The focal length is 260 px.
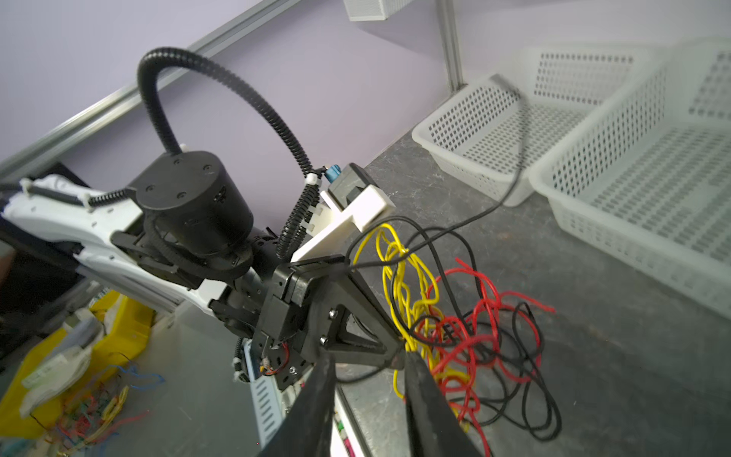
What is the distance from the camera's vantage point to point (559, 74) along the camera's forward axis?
21.11 inches

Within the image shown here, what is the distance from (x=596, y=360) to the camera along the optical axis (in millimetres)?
289

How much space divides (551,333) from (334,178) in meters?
0.32

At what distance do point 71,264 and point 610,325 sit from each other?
665mm

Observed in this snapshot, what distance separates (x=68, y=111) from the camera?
17.26 inches

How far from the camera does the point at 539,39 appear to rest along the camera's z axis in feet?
1.90

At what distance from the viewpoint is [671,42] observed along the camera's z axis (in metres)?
0.42

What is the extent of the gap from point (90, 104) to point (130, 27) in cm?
14.3

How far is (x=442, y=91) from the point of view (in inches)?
32.64

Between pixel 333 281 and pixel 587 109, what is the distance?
2.030ft

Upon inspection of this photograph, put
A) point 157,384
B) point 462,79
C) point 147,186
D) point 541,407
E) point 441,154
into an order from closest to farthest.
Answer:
point 147,186 → point 541,407 → point 441,154 → point 157,384 → point 462,79

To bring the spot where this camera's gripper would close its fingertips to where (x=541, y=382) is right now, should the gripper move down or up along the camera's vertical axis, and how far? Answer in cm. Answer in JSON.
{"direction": "down", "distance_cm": 12.6}

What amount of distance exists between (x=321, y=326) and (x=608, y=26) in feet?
2.27

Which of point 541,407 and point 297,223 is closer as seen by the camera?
point 297,223

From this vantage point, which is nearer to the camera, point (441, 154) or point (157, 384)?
point (441, 154)

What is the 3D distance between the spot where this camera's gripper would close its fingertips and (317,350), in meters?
0.12

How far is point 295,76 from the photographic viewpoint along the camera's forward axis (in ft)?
1.95

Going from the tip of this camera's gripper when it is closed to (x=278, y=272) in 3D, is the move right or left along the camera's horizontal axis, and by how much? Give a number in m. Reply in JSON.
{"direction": "left", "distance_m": 0.064}

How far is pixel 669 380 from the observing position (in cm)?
25.8

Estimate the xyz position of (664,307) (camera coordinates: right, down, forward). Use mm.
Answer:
(338, 95, 293)

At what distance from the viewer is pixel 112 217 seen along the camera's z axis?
0.926ft

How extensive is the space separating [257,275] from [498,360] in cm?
30.5

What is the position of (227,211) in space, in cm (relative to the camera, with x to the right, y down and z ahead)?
(-10.8, -0.6, 19.4)

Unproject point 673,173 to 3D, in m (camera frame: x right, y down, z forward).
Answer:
(0.439, -0.063, 0.368)

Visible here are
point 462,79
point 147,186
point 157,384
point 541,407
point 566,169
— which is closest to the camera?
point 147,186

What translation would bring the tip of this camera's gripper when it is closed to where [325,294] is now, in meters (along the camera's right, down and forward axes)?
(-0.033, 0.004, 0.103)

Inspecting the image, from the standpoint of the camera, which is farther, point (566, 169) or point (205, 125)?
point (205, 125)
